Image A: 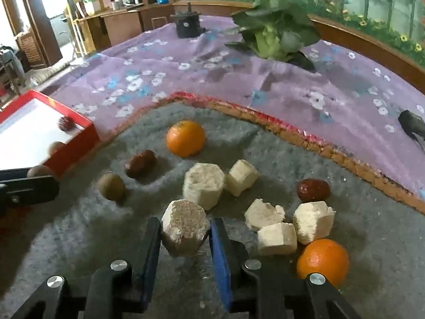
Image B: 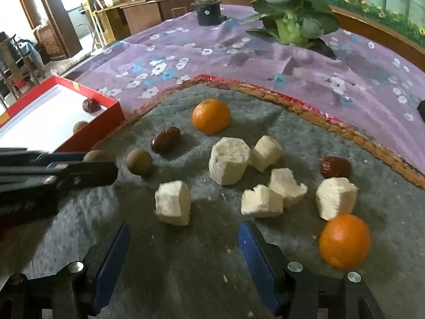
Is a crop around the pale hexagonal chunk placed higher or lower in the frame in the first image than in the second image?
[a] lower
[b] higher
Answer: [a]
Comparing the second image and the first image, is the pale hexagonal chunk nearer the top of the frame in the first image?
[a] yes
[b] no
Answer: [b]
